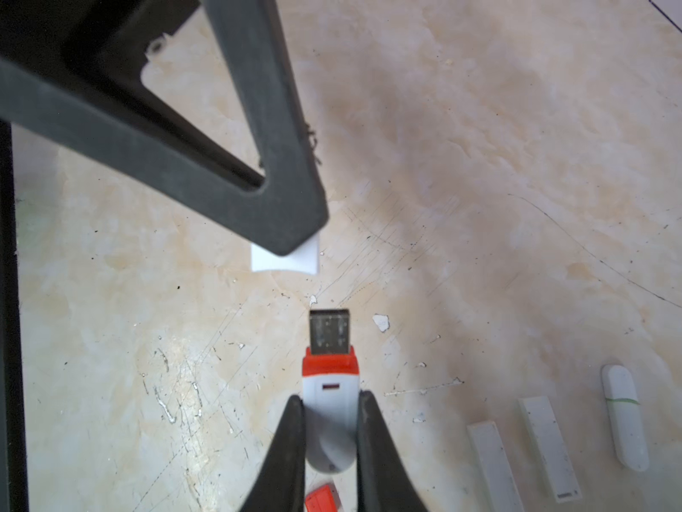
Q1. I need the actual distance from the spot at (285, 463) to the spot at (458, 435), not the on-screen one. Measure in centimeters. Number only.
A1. 17.9

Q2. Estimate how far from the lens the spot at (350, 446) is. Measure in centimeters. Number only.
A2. 9.5

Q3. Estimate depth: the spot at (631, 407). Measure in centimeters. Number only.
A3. 21.2

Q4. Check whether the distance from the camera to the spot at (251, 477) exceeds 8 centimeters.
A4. Yep

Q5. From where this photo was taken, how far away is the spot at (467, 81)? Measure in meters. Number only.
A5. 0.297

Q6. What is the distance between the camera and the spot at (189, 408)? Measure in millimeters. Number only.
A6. 202

